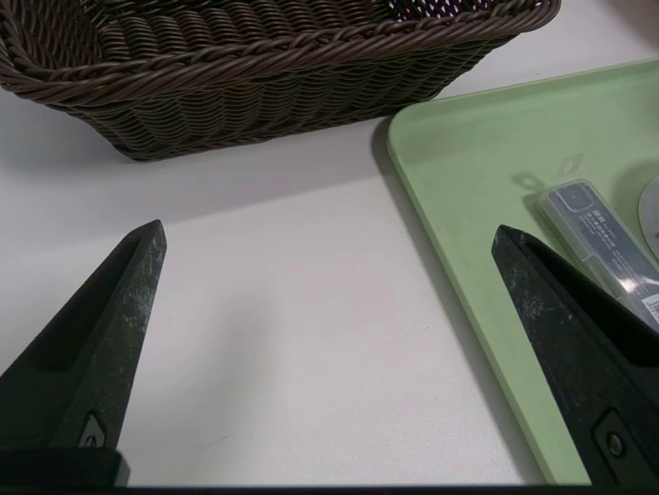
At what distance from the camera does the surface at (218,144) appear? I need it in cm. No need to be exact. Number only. 29
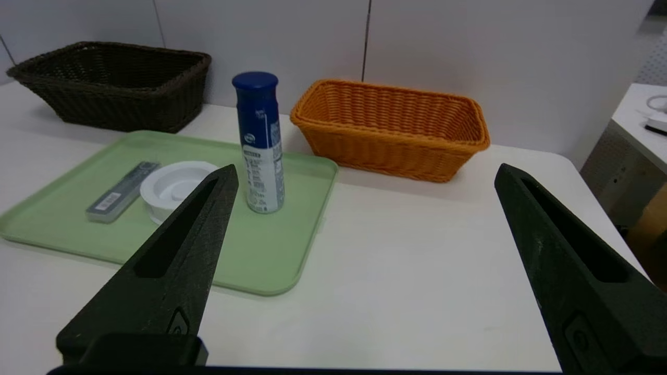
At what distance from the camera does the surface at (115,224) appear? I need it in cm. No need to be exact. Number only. 42
